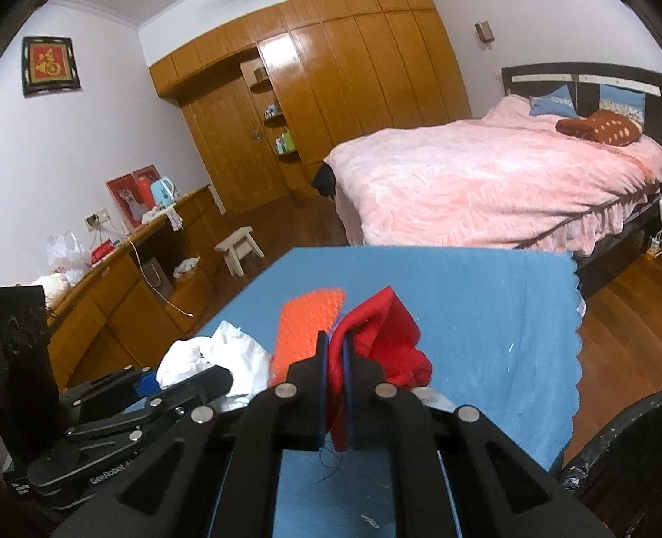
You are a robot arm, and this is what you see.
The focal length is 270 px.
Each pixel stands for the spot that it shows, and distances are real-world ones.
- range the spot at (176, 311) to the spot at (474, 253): 4.7 ft
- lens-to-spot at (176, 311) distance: 4.2 ft
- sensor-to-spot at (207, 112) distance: 9.5 ft
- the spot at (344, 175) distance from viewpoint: 3.2 ft
